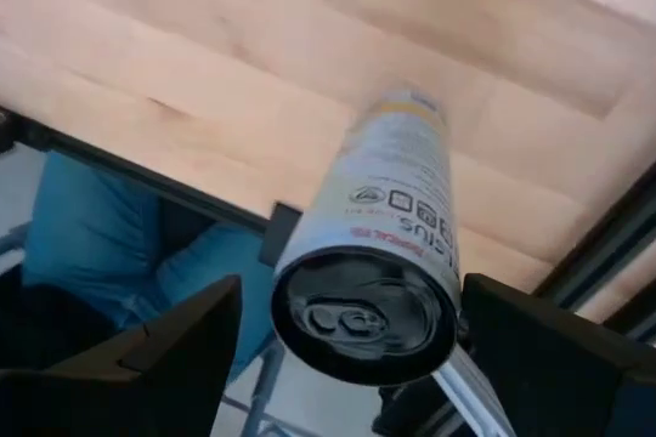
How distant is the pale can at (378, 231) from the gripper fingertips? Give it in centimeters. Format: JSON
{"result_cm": 2.0}
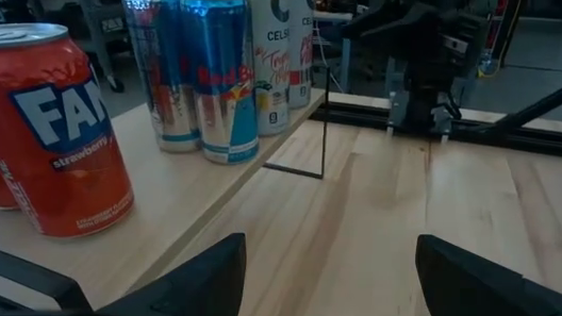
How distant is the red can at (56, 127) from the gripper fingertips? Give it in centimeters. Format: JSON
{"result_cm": 17.1}
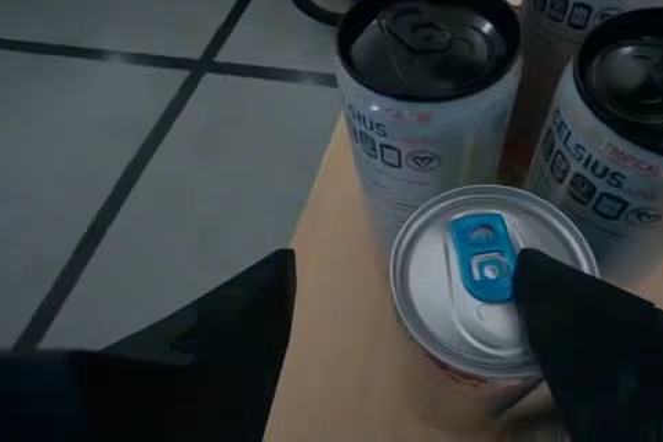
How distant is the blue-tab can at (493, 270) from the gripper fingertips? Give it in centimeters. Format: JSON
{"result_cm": 1.9}
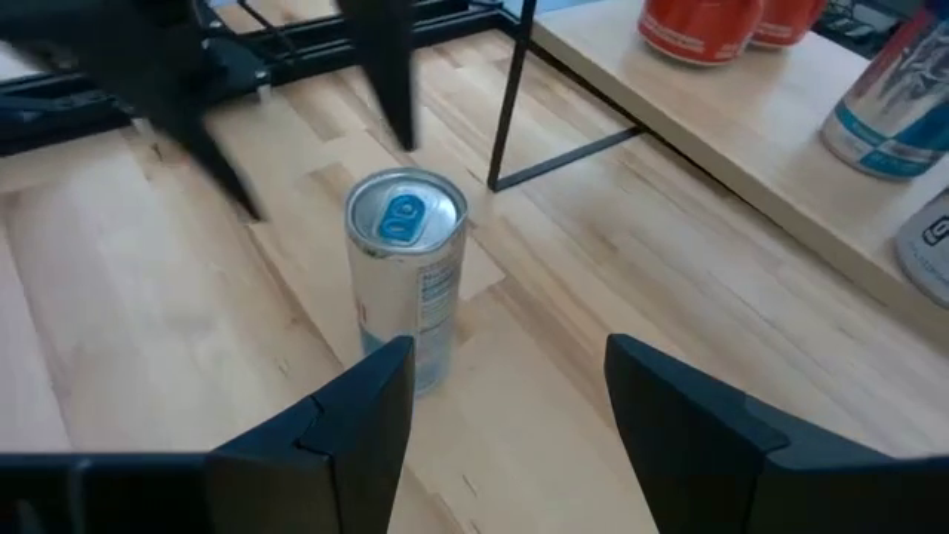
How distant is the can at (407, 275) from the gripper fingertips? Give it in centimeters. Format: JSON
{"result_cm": 9.5}
